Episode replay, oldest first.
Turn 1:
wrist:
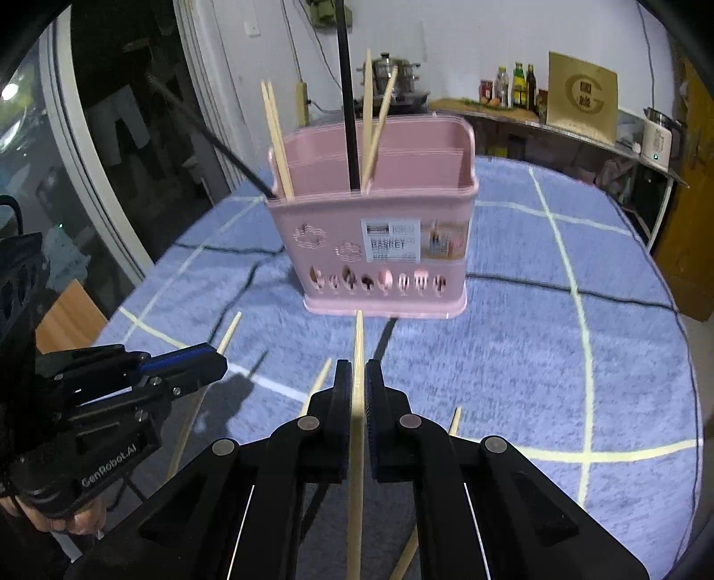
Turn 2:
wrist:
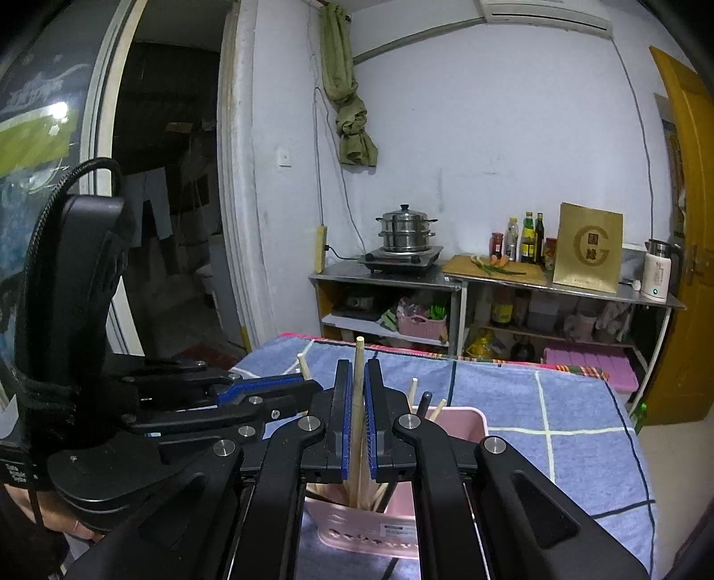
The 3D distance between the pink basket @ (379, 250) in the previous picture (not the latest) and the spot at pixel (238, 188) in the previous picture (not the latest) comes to 50.0cm.
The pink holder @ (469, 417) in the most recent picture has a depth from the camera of 21.4cm.
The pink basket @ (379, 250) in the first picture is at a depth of 18.8cm.
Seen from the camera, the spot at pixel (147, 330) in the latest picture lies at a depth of 232.9cm.
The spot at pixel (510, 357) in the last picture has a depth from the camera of 132.2cm.
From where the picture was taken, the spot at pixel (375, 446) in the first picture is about 7.1cm away.
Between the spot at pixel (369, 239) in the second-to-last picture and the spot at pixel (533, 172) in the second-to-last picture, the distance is 40.3cm.
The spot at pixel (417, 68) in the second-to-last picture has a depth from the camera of 103.7cm.
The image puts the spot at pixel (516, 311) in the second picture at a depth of 123.5cm.
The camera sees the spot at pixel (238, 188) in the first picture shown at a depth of 54.3cm.
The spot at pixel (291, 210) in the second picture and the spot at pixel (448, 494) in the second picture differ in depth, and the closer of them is the spot at pixel (448, 494) in the second picture.
